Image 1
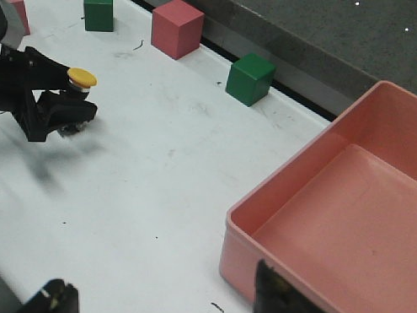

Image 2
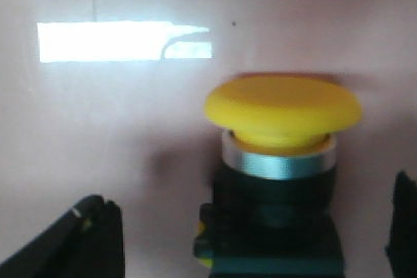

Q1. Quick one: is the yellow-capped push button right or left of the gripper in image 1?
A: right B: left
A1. B

